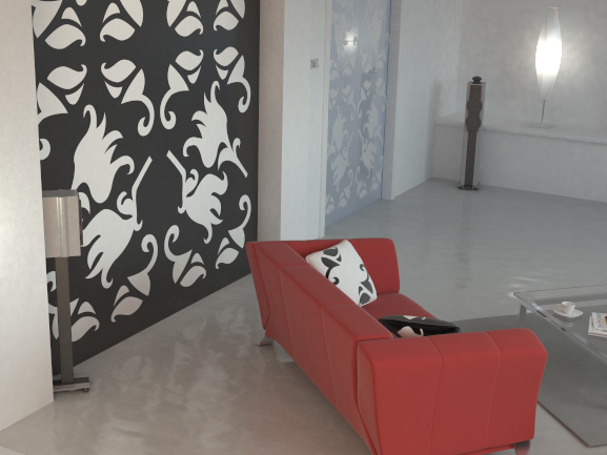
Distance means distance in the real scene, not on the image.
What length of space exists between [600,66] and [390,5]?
8.23 feet

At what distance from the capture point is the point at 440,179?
10.2m

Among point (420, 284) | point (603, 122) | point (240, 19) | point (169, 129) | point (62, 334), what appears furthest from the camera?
point (603, 122)

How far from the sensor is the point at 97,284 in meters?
5.54

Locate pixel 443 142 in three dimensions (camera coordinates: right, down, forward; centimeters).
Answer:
(153, -93, 1013)

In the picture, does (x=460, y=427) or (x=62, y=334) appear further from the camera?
(x=62, y=334)

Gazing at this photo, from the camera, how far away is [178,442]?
4663 mm

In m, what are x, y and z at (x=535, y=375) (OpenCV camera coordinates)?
(1.09, 0.70, 4.34)

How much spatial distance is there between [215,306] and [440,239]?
2461 mm

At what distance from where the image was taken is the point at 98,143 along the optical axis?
5.35 metres

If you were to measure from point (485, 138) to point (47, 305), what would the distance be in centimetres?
612

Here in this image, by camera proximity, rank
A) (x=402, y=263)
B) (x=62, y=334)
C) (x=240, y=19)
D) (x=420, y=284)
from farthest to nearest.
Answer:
(x=402, y=263) → (x=420, y=284) → (x=240, y=19) → (x=62, y=334)

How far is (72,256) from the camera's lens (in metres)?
5.31

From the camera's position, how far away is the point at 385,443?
13.7ft

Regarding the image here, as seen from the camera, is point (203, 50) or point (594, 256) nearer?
point (203, 50)

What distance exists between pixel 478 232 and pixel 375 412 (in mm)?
4418

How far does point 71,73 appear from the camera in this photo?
16.6 ft

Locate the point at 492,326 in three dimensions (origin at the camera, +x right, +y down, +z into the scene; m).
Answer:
(1.26, 0.66, 6.15)

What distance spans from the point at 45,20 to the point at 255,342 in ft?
7.47

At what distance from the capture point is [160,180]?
233 inches

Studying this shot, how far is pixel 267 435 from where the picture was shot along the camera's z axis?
15.6 ft

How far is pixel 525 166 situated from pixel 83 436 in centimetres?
633

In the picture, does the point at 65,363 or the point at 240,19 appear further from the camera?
the point at 240,19
